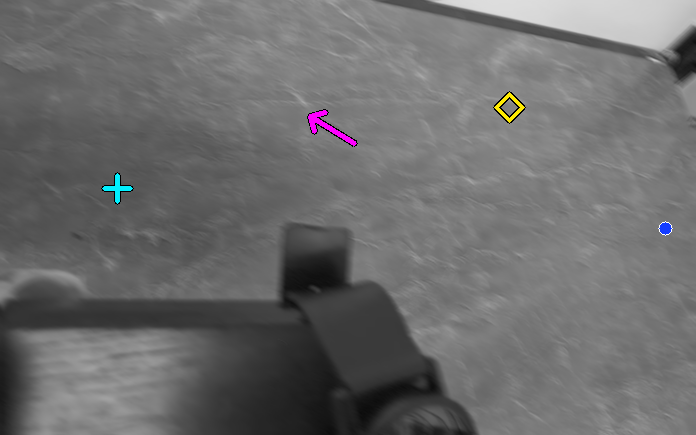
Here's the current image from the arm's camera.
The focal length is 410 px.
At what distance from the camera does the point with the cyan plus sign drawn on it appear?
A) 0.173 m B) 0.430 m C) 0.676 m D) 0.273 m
D
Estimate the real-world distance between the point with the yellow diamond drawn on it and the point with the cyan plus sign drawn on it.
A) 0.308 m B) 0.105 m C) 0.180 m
A
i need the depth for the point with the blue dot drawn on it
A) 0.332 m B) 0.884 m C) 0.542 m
A
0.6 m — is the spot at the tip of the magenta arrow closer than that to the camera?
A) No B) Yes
B
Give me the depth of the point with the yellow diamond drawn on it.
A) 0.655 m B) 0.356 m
B
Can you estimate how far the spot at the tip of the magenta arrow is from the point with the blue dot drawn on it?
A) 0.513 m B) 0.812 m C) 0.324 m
C
